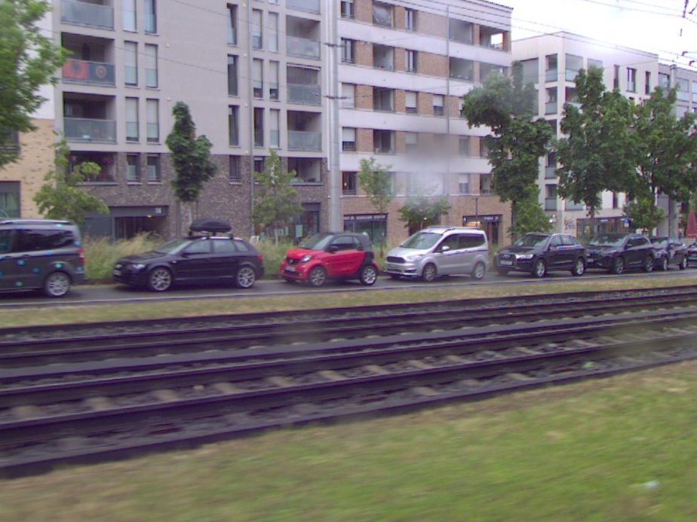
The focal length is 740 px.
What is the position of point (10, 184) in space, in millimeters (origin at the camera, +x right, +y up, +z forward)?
(-16489, 3559, 34982)

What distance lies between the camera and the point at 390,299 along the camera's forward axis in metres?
14.6

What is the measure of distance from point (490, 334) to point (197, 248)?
11921 mm

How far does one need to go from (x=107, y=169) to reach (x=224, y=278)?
71.8ft

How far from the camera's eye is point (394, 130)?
5398 centimetres

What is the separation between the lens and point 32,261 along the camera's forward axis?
16.6 meters

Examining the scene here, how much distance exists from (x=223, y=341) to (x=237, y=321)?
265 centimetres

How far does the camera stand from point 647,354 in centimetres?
839

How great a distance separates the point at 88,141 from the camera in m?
37.5

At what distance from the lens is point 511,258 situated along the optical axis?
27.9m

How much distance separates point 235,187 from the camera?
4422 cm

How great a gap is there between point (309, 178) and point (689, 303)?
35637 mm

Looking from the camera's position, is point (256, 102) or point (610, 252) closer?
point (610, 252)

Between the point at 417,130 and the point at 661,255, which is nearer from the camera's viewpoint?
the point at 661,255

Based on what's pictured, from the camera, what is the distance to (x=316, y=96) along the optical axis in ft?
160

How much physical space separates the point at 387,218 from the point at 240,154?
537 inches

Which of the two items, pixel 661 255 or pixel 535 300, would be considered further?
pixel 661 255

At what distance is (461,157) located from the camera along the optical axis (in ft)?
195

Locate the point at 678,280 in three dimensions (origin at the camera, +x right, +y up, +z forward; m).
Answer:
(9.32, -0.50, 21.97)

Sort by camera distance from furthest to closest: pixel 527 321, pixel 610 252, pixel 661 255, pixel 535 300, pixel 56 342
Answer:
1. pixel 661 255
2. pixel 610 252
3. pixel 535 300
4. pixel 527 321
5. pixel 56 342

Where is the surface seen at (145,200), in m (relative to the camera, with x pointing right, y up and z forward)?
(-11.18, 3.19, 39.99)

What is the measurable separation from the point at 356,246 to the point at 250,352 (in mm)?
13928

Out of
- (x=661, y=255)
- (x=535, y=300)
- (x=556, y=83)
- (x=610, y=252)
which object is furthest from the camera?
(x=556, y=83)
